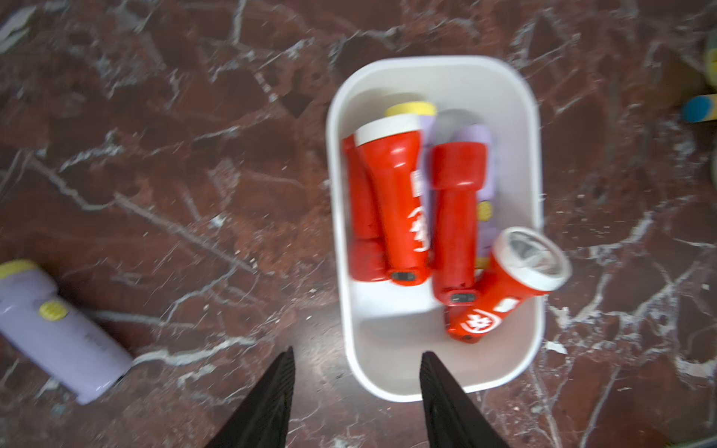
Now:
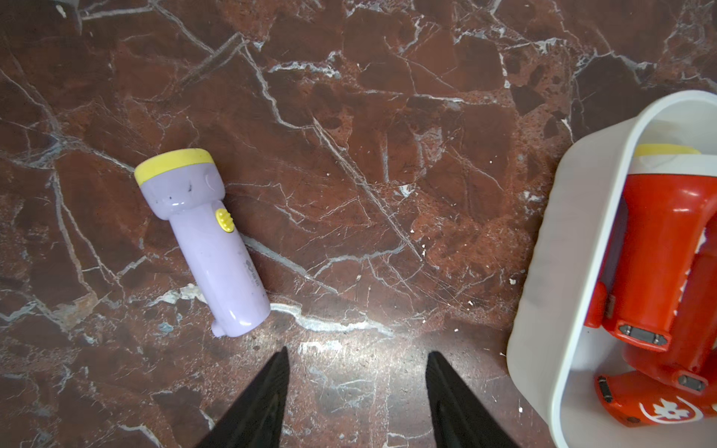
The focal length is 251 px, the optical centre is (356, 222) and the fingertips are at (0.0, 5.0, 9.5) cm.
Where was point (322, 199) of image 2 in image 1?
[149, 256]
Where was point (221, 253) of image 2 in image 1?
[55, 338]
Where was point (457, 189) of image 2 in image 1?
[263, 202]
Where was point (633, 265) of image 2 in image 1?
[384, 221]
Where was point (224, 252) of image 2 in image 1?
[58, 337]
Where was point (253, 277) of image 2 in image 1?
[98, 345]
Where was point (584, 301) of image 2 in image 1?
[342, 266]
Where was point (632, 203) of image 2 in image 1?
[368, 170]
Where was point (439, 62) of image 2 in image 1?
[205, 103]
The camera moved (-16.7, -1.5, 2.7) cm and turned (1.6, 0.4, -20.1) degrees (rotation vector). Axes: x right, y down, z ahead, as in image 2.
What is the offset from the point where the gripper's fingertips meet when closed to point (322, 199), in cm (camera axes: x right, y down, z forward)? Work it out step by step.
In image 1: (149, 256)
Lens distortion: small
Without the rotation = (149, 256) rotated by (-1.6, -0.4, 20.1) degrees = (146, 189)
Shift in x = 146 - 322 = -176 px
Pixels from centre = 146 - 356 = -210 px
Depth = (focal length * move right - pixels from centre * move ahead) / shift = (251 * (-16.7) - (-210) * 2.7) / (-176) = (-4191.7 - (-567)) / (-176) = -3624.7 / (-176) = 20.6 cm
Right of the camera = (x - centre x) * depth / focal length = (322 - 356) * 20.6 / 251 = -2.8 cm
Down from the camera = (y - centre y) * depth / focal length = (199 - 222) * 20.6 / 251 = -1.9 cm
Offset = (right, down, depth) - fingertips = (-2.8, -1.9, 20.6) - (0.0, 5.0, 9.5) = (-2.8, -6.9, 11.1) cm
Between the fingers? no
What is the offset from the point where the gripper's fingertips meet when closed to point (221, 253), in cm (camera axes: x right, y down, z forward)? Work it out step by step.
In image 1: (55, 338)
Lens distortion: small
Without the rotation = (55, 338) rotated by (-1.6, -0.4, 20.1) degrees = (25, 234)
Shift in x = 25 - 221 = -196 px
Pixels from centre = 25 - 356 = -331 px
Depth = (focal length * move right - pixels from centre * move ahead) / shift = (251 * (-16.7) - (-331) * 2.7) / (-196) = (-4191.7 - (-893.7)) / (-196) = -3298 / (-196) = 16.8 cm
Right of the camera: about -9.0 cm
Down from the camera: about 1.9 cm
Offset = (right, down, depth) - fingertips = (-9.0, 1.9, 16.8) - (0.0, 5.0, 9.5) = (-9.0, -3.1, 7.3) cm
Between the fingers? no
